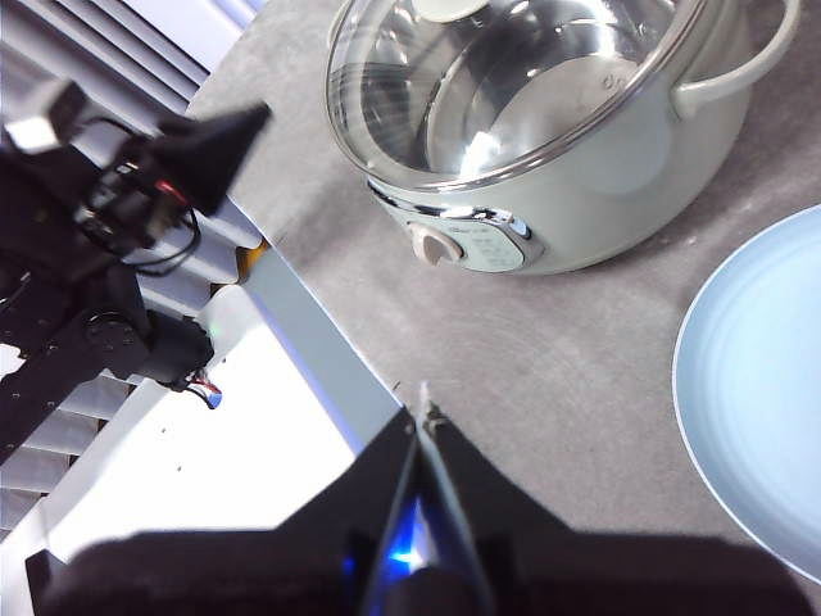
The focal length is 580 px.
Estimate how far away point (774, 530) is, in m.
0.281
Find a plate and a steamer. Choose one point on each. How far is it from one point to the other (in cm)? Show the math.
Plate: pixel (756, 385), depth ≈ 31.3 cm
Steamer: pixel (563, 154), depth ≈ 28.0 cm
Offset across the image ≈ 16.1 cm
Depth offset = 31.3 − 28.0 = 3.3 cm
Straight-line distance = √(offset across the image² + depth offset²) = √(16.1² + 3.3²) = 16.4 cm
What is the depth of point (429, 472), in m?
0.105
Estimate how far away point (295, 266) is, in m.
0.542
